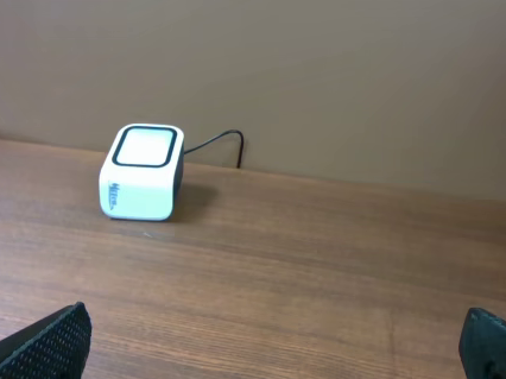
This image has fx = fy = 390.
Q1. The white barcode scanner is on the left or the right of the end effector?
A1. Left

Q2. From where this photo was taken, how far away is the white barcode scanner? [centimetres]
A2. 47.1 centimetres

